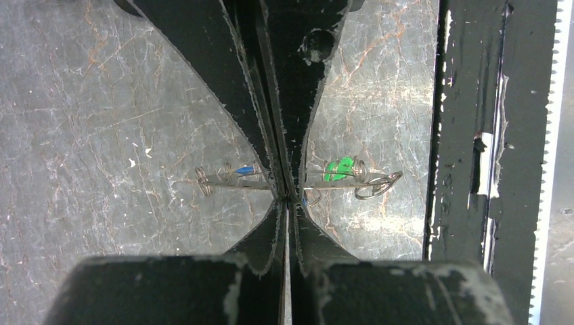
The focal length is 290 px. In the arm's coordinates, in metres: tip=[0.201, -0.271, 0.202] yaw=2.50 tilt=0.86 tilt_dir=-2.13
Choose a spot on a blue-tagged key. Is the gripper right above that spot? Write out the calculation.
Blue-tagged key: at (248, 169)
Where the gripper would land: (305, 174)
Gap right in the image ≈ -0.068 m
Gap up in the image ≈ 0.007 m
Image right, in the arm's axes = (cos(yaw), sin(yaw)) = (cos(2.50), sin(2.50)) = (-0.801, 0.598)
Image up, in the arm's axes = (-sin(yaw), cos(yaw)) = (-0.598, -0.801)
Move = gap right * image right + gap up * image up = -0.068 * (-0.801, 0.598) + 0.007 * (-0.598, -0.801) = (0.050, -0.046) m
New position = tip + move = (0.201, -0.271) + (0.050, -0.046) = (0.251, -0.317) m
Distance to move = sqrt(0.050^2 + (-0.046)^2) = 0.068 m
Lined up (within 0.02 m)? 0.068 >= 0.02, so no
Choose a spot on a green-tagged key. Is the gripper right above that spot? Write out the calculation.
Green-tagged key: at (341, 166)
Where the gripper would land: (305, 174)
Gap right in the image ≈ 0.041 m
Gap up in the image ≈ 0.010 m
Image right, in the arm's axes = (cos(yaw), sin(yaw)) = (cos(2.50), sin(2.50)) = (-0.801, 0.598)
Image up, in the arm's axes = (-sin(yaw), cos(yaw)) = (-0.598, -0.801)
Move = gap right * image right + gap up * image up = 0.041 * (-0.801, 0.598) + 0.010 * (-0.598, -0.801) = (-0.039, 0.017) m
New position = tip + move = (0.201, -0.271) + (-0.039, 0.017) = (0.162, -0.254) m
Distance to move = sqrt((-0.039)^2 + 0.017^2) = 0.043 m
Lined up (within 0.02 m)? 0.043 >= 0.02, so no
